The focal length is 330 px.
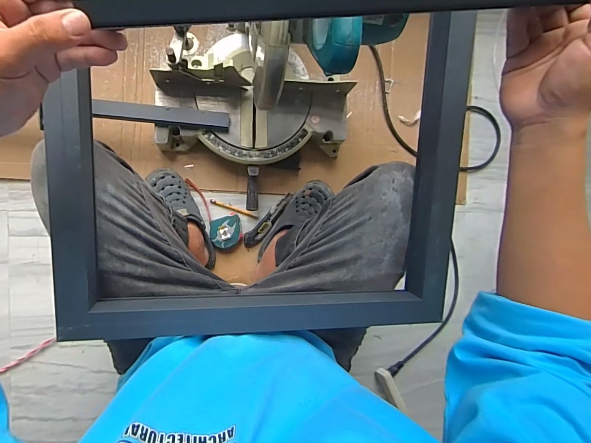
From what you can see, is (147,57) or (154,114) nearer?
(154,114)

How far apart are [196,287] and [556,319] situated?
42.5cm

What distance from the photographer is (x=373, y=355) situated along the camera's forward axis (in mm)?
946

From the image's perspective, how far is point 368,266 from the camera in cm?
49.1

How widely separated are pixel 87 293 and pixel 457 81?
19.98 inches

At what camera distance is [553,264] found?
338 millimetres

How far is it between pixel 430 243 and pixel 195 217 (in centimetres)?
50.7

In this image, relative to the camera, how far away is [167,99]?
0.744 metres

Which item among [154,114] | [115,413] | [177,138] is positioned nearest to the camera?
[115,413]

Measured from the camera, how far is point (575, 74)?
303mm

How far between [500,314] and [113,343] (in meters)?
0.520

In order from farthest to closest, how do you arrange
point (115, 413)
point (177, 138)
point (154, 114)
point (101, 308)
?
point (177, 138) → point (154, 114) → point (101, 308) → point (115, 413)

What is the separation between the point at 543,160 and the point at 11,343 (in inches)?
43.51

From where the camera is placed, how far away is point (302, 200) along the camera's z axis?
2.729ft

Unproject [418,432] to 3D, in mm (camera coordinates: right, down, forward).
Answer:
(107, 186, 303)

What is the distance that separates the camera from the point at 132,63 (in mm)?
792

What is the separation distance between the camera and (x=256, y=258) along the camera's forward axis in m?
0.863

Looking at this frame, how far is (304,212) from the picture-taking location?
32.28 inches

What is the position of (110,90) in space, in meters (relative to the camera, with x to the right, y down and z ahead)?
(-0.458, -0.324, 0.785)

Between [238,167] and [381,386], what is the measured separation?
0.704 metres

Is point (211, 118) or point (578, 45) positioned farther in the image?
point (211, 118)

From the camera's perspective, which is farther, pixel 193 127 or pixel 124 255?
pixel 193 127

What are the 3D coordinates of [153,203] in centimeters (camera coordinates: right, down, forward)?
(-21.2, -2.6, 47.7)
